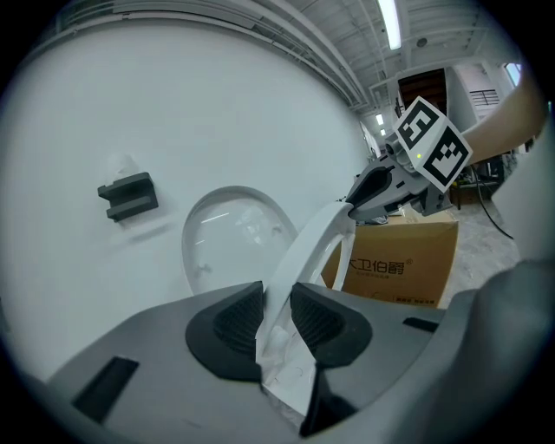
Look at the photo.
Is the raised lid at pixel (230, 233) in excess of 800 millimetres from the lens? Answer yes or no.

No

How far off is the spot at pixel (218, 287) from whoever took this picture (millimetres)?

Roughly 297 millimetres

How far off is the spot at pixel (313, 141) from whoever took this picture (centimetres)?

Roughly 100.1 centimetres

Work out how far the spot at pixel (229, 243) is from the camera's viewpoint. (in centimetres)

Roughly 34.5 centimetres

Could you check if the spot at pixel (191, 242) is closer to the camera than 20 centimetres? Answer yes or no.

No

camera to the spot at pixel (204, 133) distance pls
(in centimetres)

Roughly 46.9 centimetres

